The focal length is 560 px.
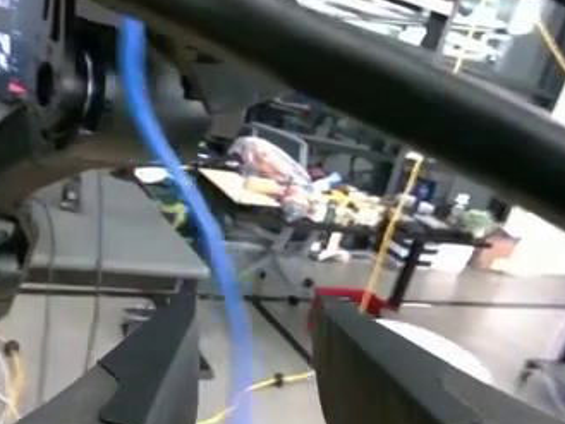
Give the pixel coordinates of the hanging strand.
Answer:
(203, 217)

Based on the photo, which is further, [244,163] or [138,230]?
[244,163]

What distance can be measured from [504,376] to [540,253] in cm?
263.7

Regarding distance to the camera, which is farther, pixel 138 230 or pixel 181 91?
pixel 138 230

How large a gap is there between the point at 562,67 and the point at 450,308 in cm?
267.2

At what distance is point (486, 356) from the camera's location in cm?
347.8

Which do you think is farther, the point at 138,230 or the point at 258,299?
the point at 258,299

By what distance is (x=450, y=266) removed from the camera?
500.0 centimetres

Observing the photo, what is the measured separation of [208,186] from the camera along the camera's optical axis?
8.094 ft

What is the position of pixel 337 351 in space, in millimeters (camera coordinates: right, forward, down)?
(8, 90, 22)

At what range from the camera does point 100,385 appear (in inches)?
2.56

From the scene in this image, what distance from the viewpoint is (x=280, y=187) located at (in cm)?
247.6

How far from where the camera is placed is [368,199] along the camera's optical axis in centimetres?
269.7

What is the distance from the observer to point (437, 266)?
15.927ft

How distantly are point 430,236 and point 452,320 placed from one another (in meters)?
1.221

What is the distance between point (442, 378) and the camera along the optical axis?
72 mm

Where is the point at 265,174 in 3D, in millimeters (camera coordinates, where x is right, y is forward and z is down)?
(-88, 2543, -171)

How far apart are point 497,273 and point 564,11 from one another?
2.331 meters
